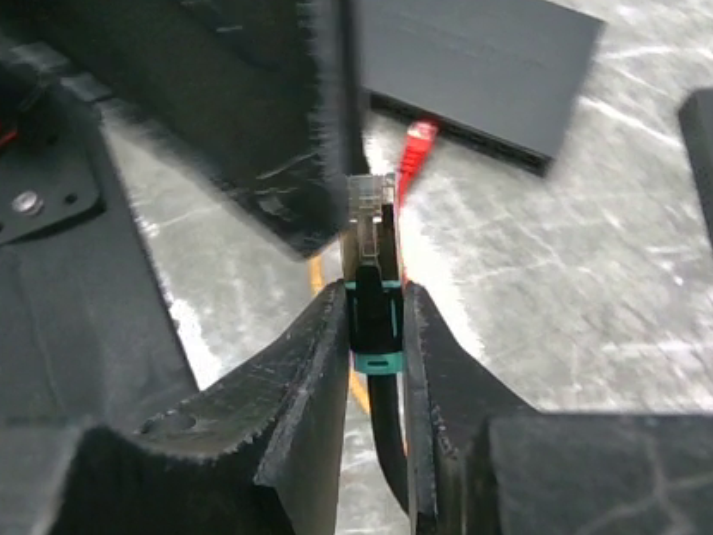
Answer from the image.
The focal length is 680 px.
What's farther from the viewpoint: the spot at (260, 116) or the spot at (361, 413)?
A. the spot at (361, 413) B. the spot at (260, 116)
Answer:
A.
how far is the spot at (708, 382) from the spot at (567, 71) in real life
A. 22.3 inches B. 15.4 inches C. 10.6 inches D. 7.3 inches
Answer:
D.
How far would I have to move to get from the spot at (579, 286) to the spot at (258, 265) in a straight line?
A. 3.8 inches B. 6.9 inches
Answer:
B.
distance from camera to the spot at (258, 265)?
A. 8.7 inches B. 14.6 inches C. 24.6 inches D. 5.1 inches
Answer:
B.
